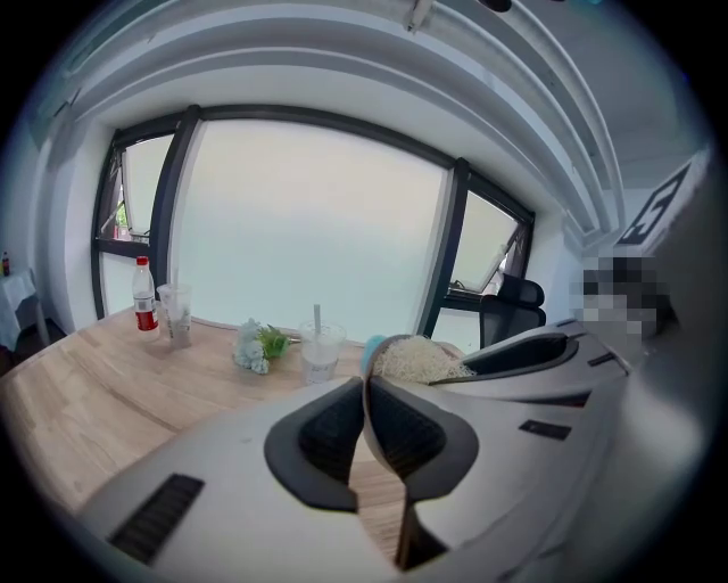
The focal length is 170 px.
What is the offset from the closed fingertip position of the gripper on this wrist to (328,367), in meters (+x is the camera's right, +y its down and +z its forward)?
(-0.069, 0.091, 0.176)

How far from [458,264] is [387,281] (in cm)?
68.1

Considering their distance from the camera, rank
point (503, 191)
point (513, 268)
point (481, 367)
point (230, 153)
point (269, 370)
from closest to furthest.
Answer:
1. point (481, 367)
2. point (269, 370)
3. point (230, 153)
4. point (503, 191)
5. point (513, 268)

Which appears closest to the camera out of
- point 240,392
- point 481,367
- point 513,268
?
point 481,367

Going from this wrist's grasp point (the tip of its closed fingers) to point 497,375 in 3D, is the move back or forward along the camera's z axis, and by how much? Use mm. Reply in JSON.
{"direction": "back", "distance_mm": 28}

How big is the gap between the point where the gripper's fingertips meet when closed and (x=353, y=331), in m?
0.894

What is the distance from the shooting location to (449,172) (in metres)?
0.872

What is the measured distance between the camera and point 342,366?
440 mm

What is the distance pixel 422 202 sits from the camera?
2.978 feet

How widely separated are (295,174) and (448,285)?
3.380ft

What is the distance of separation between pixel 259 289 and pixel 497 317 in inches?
50.13

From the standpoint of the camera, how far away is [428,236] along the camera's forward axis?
96.0cm

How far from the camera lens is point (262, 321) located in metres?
0.842

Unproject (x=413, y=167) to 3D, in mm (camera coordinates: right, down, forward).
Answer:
(297, -686, 849)

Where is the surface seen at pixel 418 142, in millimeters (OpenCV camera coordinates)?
(312, -803, 762)

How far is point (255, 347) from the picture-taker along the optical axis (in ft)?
1.044

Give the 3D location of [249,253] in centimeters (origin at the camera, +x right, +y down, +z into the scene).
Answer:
(-56.0, -16.6, 75.6)

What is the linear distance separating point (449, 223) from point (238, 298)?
4.041 ft

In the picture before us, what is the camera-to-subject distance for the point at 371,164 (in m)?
0.798

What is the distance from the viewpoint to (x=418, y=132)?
0.697 metres

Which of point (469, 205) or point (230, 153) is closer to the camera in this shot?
point (230, 153)

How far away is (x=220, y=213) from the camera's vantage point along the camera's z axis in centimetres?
67.6

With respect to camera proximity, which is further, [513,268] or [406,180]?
[513,268]

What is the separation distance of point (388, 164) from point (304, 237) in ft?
1.989

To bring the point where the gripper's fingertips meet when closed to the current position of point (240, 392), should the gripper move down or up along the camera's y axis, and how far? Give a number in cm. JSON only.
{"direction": "down", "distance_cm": 15.6}

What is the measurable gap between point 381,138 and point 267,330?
1.032 metres

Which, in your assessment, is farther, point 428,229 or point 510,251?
point 510,251
